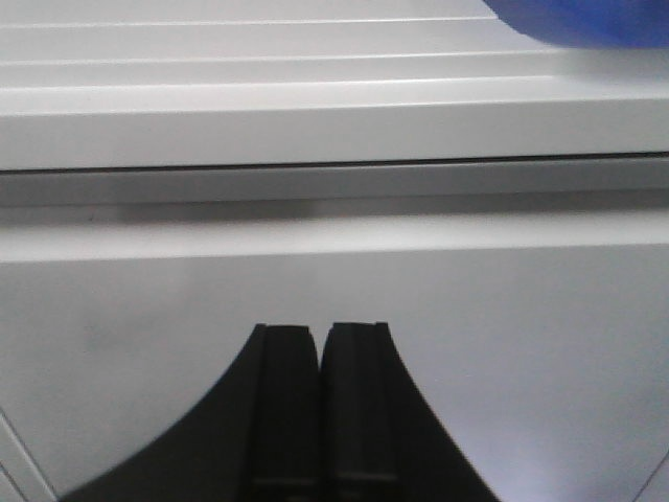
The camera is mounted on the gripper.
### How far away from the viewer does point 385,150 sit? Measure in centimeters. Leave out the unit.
21.7

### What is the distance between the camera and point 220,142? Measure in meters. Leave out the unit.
0.212

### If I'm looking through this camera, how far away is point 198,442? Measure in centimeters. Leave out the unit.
7.3

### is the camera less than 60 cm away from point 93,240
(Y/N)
Y

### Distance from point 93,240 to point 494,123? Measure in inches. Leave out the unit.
7.5

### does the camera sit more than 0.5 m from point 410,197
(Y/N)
N

